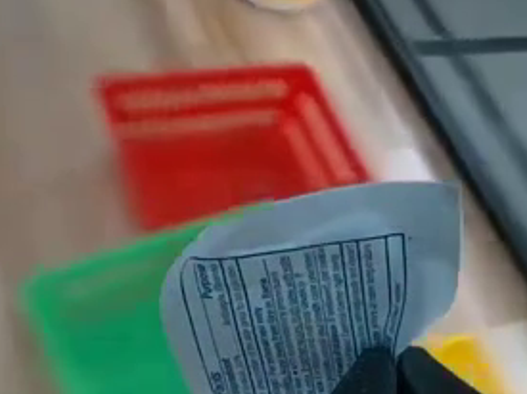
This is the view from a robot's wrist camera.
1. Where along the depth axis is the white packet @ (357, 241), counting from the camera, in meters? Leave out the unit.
0.106
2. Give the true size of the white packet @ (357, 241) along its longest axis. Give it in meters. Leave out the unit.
0.058
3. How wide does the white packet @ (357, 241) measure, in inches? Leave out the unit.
1.2
